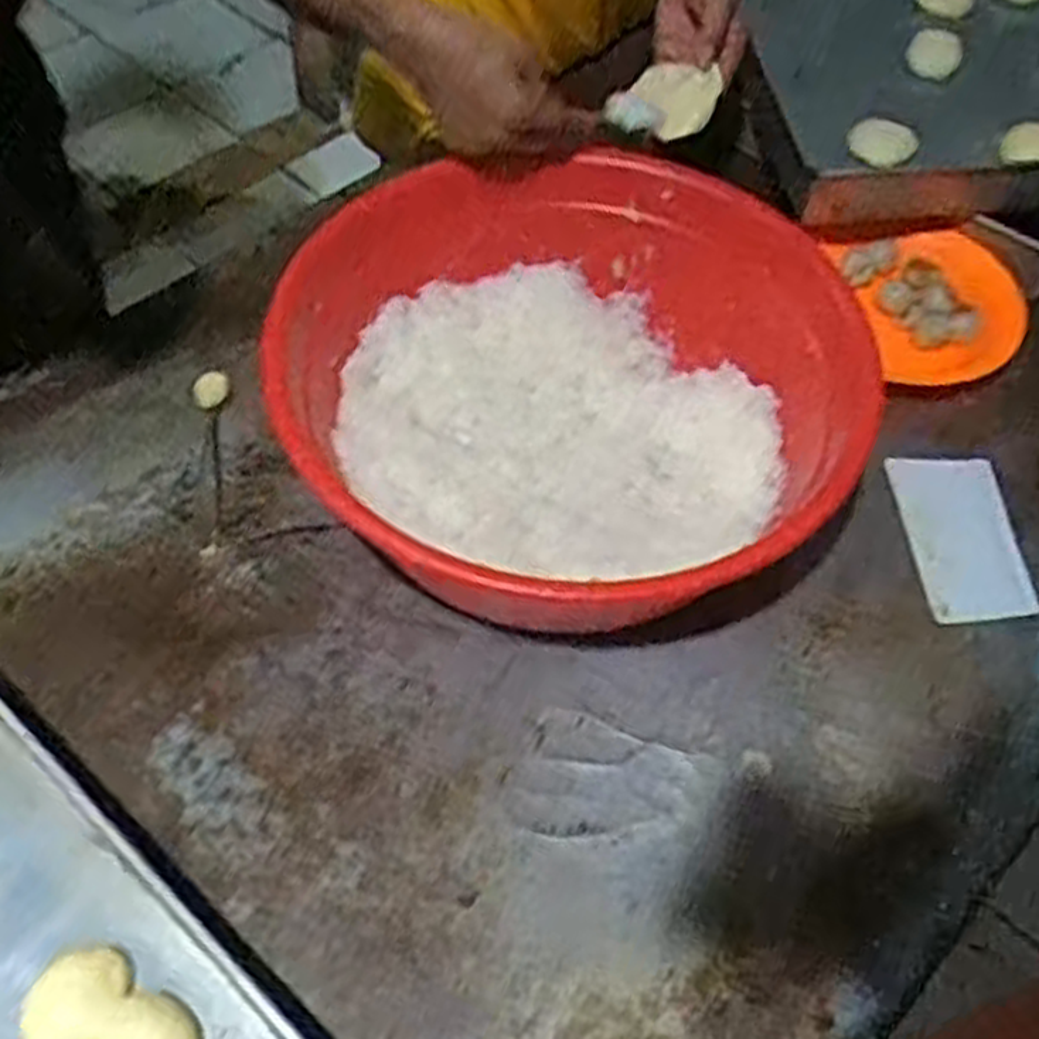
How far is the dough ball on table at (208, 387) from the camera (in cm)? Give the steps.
Edges: (211, 370), (211, 410)
Real size ~ 3.3 cm
Apparent size = 410 - 370 = 40 px
Focal length ~ 1090 px
Depth = focal length * real size / apparent size = 1090 * 3.3 / 40 = 89.9 cm
